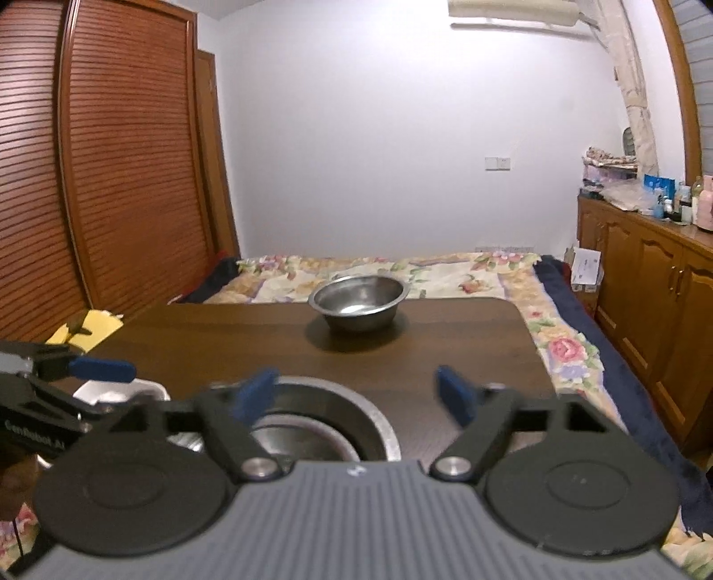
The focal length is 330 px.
Say how far the spot at x=368, y=168 is from the spot at x=399, y=107. In metres, please. Roughly is fine.
roughly 0.5 m
What distance separates the spot at x=473, y=52 from the camera, in metres? Roughly is fine.
roughly 1.6 m
please estimate depth for the spot at x=560, y=133
In metres, please. Roughly is fine.
roughly 1.6 m
what depth is the spot at x=368, y=168 at
In metres, please. Roughly is fine.
roughly 2.0 m
How far is the spot at x=366, y=250 from where the picture was taken, in metres? Roughly is fine.
roughly 2.2 m
